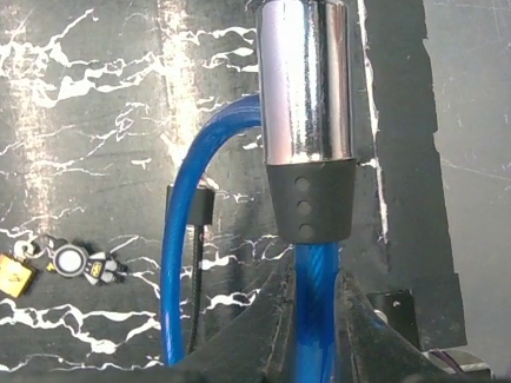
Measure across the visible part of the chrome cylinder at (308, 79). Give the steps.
Actual size ~ 2.1 cm
Endpoints: (260, 82), (347, 78)
Apparent size = sqrt((347 - 260)**2 + (82 - 78)**2) = 87 px
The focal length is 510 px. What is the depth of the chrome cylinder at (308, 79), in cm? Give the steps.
Depth = focal length * actual size / apparent size = 510 * 2.1 / 87 = 12.3 cm
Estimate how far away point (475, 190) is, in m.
0.443
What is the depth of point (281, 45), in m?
0.120
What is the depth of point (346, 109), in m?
0.127
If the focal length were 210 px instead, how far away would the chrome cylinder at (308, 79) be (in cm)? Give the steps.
Depth = focal length * actual size / apparent size = 210 * 2.1 / 87 = 5.1 cm
